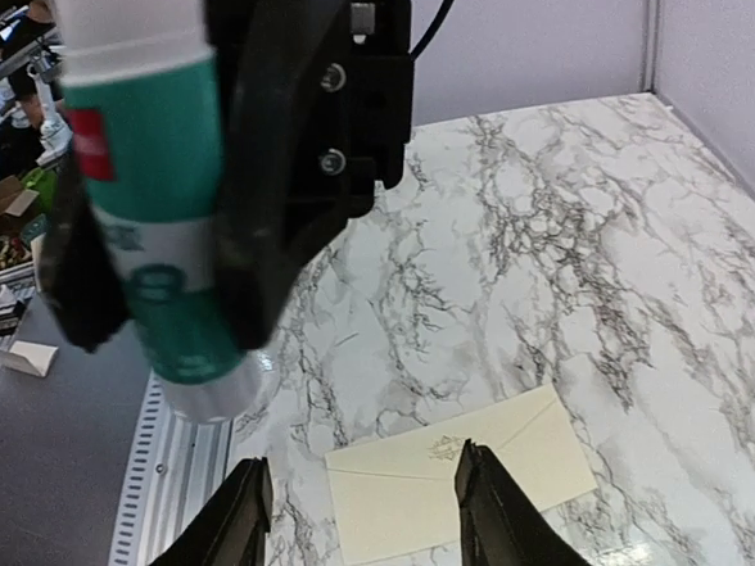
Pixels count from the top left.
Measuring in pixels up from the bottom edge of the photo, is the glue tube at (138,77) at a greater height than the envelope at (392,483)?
yes

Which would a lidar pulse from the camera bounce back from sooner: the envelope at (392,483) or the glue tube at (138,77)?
the glue tube

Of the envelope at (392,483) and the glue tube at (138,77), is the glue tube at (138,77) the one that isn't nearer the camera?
no

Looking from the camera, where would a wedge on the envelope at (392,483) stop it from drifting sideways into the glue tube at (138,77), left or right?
left

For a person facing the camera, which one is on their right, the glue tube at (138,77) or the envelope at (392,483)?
the glue tube

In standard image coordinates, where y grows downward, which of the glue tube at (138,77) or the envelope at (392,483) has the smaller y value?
the glue tube

